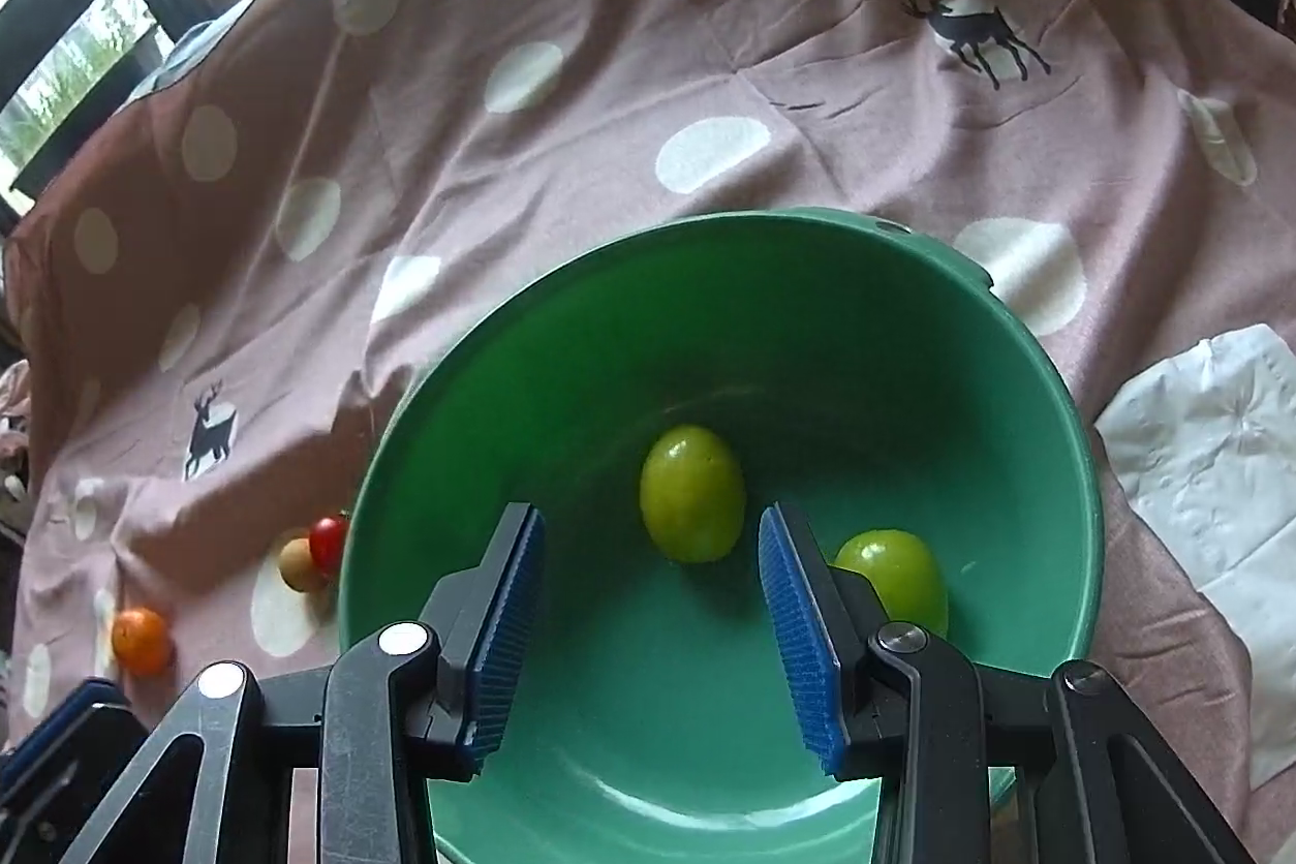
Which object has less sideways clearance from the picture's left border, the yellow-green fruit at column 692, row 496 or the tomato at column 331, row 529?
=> the tomato
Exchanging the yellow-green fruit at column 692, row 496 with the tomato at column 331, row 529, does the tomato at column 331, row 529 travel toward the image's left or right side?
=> right
